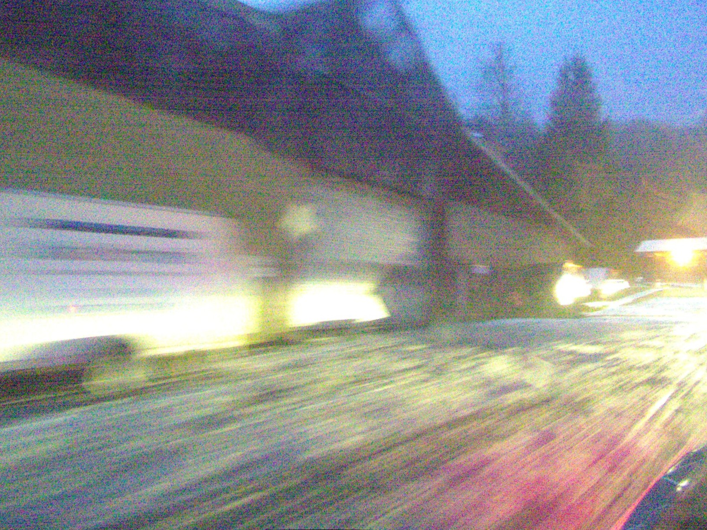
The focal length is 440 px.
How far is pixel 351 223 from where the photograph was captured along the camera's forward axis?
1232cm

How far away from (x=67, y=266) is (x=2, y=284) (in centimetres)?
63

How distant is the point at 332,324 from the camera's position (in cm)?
1168

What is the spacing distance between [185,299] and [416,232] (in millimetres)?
9990

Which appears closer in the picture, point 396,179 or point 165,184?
point 165,184

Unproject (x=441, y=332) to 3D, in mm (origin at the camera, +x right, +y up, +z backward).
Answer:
(2160, -1595, -11010)

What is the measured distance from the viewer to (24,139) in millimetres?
6139

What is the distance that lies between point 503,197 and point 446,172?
14.8 feet

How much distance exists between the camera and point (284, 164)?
32.0 feet

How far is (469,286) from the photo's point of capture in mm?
16640

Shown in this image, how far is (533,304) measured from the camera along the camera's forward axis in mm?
17207

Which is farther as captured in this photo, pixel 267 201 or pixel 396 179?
pixel 396 179

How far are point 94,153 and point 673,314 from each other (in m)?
15.5

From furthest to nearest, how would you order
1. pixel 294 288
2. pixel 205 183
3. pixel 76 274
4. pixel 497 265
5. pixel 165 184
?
pixel 497 265 → pixel 294 288 → pixel 205 183 → pixel 165 184 → pixel 76 274

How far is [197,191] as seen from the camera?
26.9ft

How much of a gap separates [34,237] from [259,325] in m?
5.13

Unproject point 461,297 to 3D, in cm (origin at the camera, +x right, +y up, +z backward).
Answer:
(392, -113, -1629)

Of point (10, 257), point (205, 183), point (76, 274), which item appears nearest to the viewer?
point (10, 257)

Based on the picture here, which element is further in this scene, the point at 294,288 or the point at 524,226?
the point at 524,226

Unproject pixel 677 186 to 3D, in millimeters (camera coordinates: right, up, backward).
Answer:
(27438, 6479, -39280)

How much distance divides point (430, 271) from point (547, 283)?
460cm

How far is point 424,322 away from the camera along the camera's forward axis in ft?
45.5

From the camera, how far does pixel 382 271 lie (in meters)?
13.3
